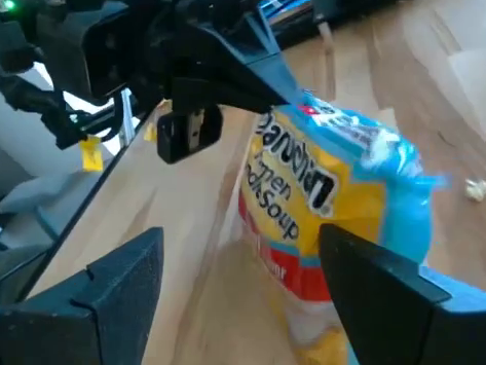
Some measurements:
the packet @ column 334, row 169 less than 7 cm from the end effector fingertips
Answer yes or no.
yes
